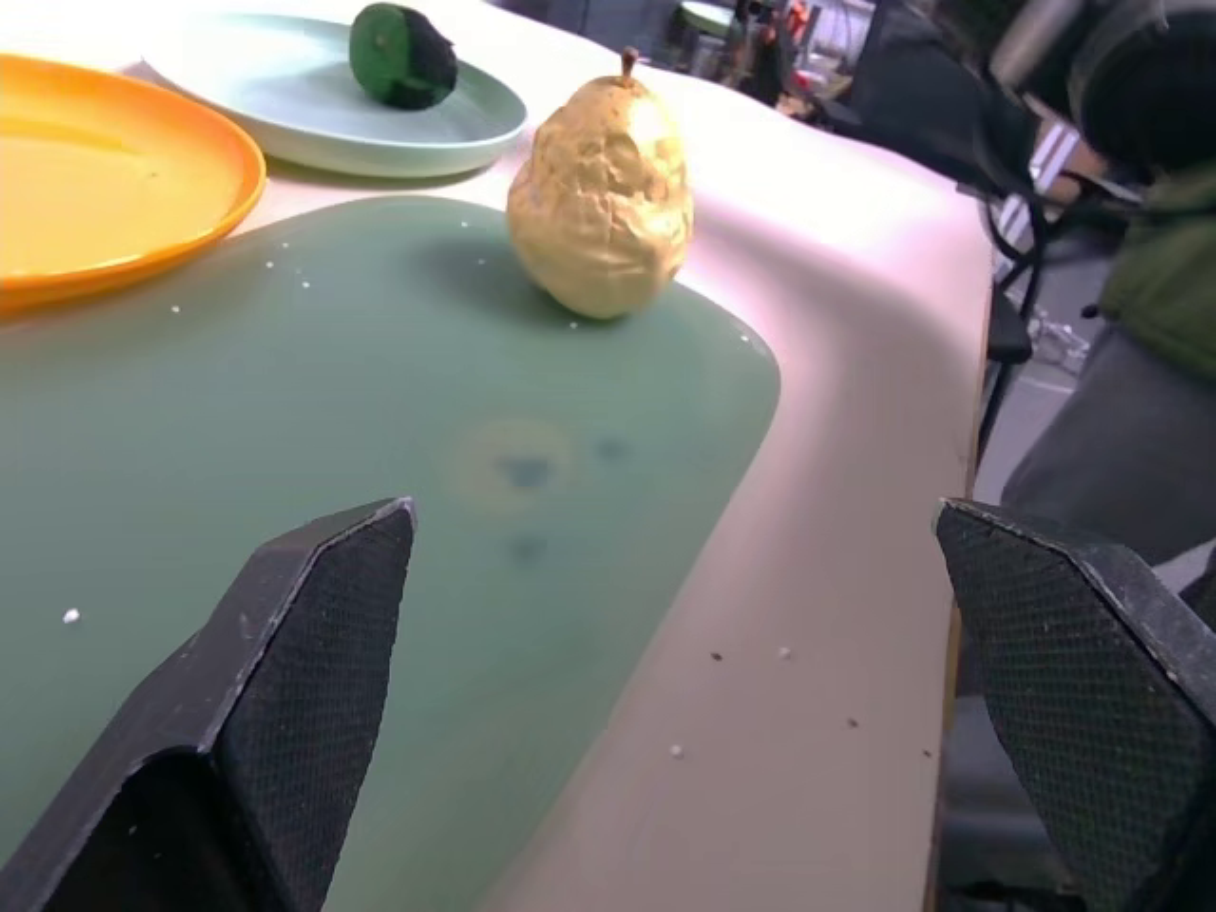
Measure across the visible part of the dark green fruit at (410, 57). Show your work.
Actual size ≈ 5.8 cm
Opposite edges: (350, 57), (455, 57)
Apparent size = 455 - 350 = 105 px
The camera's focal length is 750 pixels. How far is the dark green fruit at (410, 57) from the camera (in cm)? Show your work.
Depth = focal length * actual size / apparent size = 750 * 5.8 / 105 = 41.4 cm
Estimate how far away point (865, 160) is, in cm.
64.7
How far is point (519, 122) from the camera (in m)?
0.41
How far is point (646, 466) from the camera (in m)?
0.24
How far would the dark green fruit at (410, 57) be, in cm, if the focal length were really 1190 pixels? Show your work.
Depth = focal length * actual size / apparent size = 1190 * 5.8 / 105 = 65.7 cm
